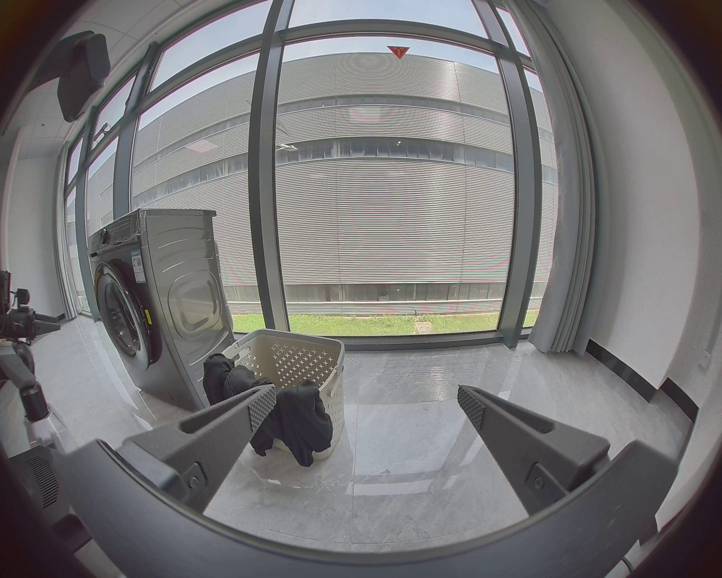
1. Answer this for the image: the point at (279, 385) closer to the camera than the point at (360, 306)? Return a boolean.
true
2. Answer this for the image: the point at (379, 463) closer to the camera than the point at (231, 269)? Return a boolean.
true
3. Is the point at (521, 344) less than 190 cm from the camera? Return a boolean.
true
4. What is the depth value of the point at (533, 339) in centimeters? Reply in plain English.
Estimated at 99.5 cm.
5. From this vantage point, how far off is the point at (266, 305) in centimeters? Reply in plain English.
About 98.7 cm.
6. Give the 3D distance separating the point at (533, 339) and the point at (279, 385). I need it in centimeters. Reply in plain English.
Around 148.4 cm.
